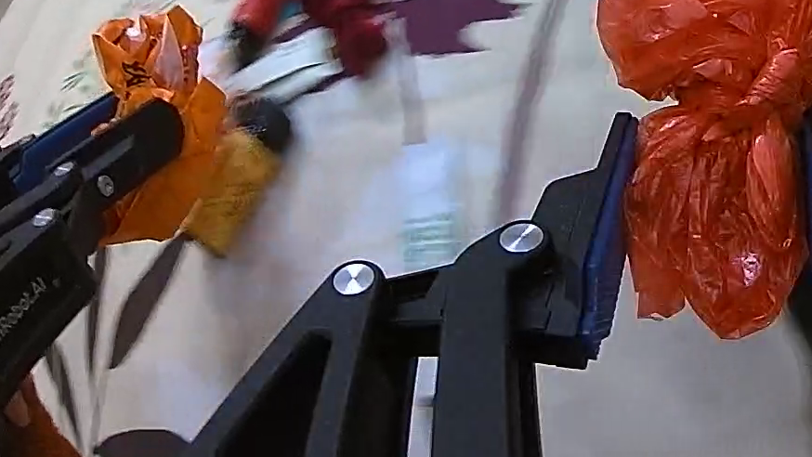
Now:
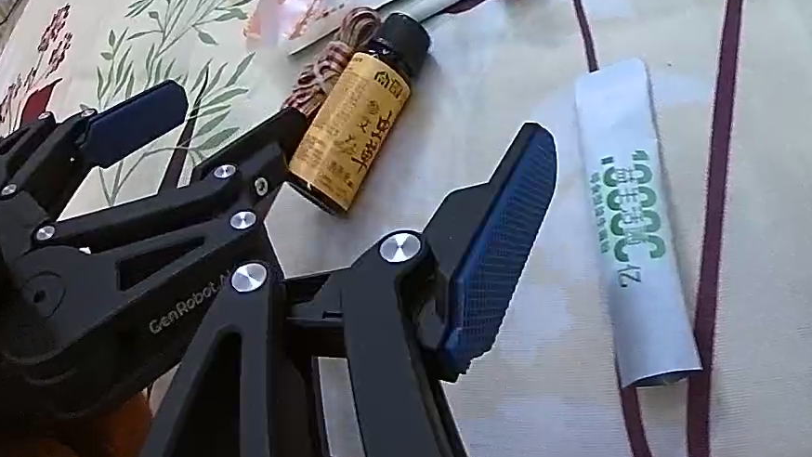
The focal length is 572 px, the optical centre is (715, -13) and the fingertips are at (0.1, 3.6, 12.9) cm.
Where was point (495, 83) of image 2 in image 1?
[342, 155]
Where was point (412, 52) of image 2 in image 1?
[278, 129]
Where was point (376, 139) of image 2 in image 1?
[245, 201]
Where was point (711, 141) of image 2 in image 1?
[494, 208]
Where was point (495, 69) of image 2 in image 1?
[343, 143]
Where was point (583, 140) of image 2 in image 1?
[404, 204]
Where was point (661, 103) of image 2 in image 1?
[466, 172]
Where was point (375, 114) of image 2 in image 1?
[249, 181]
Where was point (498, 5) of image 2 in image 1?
[351, 84]
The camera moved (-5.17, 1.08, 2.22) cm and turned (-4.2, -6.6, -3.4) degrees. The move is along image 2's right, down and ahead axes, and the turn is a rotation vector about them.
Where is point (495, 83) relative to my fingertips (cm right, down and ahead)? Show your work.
Match in image 1: (342, 155)
Lens distortion: too large to triangulate
Depth by eye ≈ 17.5 cm
Right of the camera ≈ -7.2 cm
Down from the camera ≈ 3.1 cm
From the fingertips = (right, down, depth) − fingertips = (-7.2, 3.1, 17.5) − (0.1, 3.6, 12.9) = (-7.3, -0.5, 4.6) cm
Between the fingers? no
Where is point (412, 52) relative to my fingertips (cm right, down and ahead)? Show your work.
Match in image 1: (278, 129)
Lens distortion: too large to triangulate
Depth by eye ≈ 17.1 cm
Right of the camera ≈ -10.1 cm
Down from the camera ≈ 2.2 cm
From the fingertips = (right, down, depth) − fingertips = (-10.1, 2.2, 17.1) − (0.1, 3.6, 12.9) = (-10.2, -1.4, 4.2) cm
Between the fingers? no
